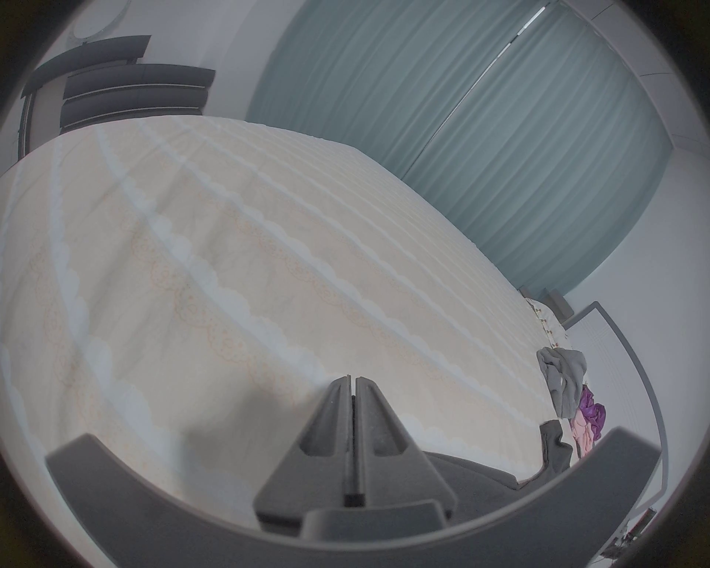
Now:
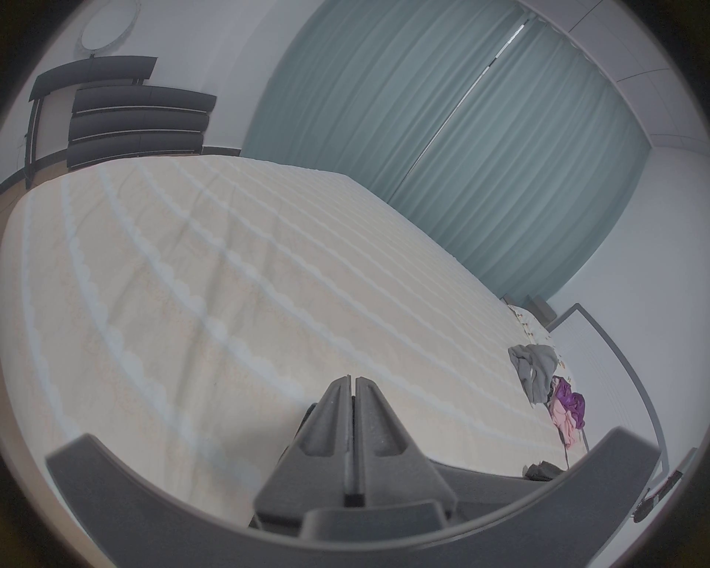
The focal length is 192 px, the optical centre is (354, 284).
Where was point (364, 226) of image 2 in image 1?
[377, 197]
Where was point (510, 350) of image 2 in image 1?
[539, 354]
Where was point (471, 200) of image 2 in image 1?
[492, 181]
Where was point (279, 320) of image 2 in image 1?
[217, 346]
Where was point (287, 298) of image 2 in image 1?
[241, 299]
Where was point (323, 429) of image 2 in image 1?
on the gripper
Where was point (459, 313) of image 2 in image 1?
[491, 311]
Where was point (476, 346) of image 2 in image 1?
[512, 354]
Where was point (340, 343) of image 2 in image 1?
hidden
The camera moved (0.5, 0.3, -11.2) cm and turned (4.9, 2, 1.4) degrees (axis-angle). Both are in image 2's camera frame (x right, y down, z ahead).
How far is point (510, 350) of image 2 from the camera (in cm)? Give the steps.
In image 1: (539, 354)
Lens distortion: too large to triangulate
Depth ≈ 51.7 cm
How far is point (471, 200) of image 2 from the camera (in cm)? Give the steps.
In image 1: (492, 181)
Lens distortion: too large to triangulate
Depth ≈ 122.7 cm
